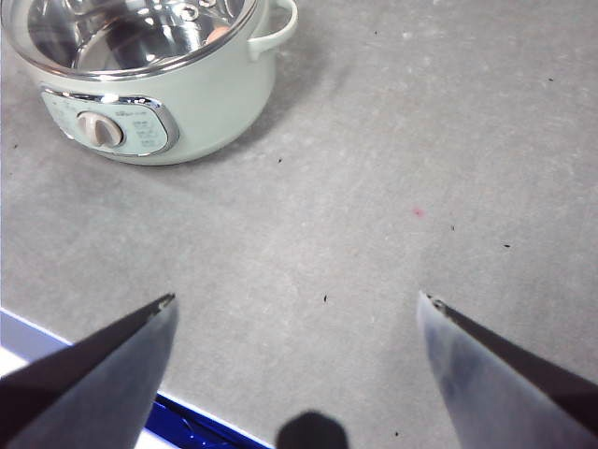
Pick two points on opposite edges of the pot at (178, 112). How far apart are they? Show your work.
True span ≈ 21.8 cm
Edges: (35, 83), (274, 83)
Span in pixels = 274 − 35 = 239 px
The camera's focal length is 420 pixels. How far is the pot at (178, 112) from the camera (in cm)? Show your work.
Distance = focal length × true span ÷ span in pixels = 420 × 21.8 ÷ 239 = 38.3 cm
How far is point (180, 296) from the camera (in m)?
0.389
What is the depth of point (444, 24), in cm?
55.8
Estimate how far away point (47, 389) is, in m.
0.073
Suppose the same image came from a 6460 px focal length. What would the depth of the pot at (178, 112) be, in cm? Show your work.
Distance = focal length × true span ÷ span in pixels = 6460 × 21.8 ÷ 239 = 589.2 cm
